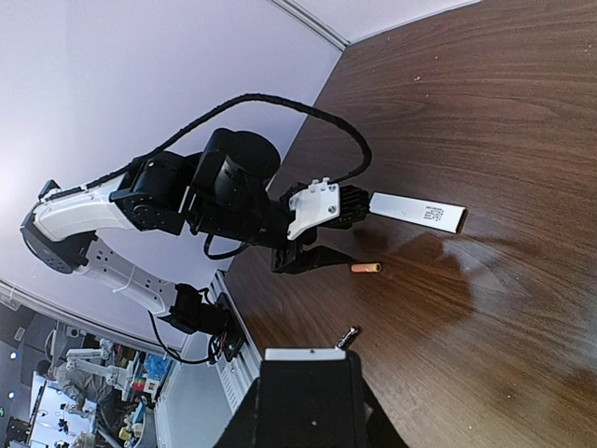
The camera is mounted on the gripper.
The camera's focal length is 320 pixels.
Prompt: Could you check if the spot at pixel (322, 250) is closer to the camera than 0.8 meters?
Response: Yes

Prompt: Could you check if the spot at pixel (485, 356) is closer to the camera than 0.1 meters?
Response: No

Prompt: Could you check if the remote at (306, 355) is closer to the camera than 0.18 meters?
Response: Yes

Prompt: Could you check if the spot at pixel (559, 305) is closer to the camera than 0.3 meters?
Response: Yes

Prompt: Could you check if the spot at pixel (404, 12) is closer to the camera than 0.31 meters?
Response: No

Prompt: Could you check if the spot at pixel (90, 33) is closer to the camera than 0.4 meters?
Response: No

